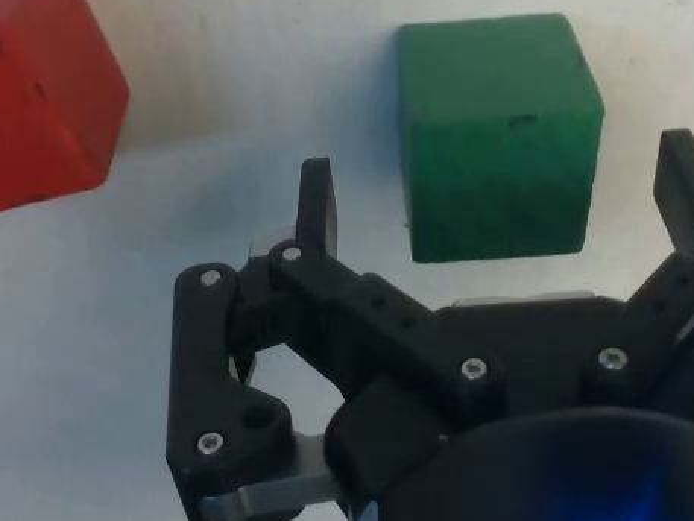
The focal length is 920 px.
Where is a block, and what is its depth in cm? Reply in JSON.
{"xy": [497, 135], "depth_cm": 23.3}
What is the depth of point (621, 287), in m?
0.341
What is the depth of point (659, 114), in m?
0.290
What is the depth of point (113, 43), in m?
0.266
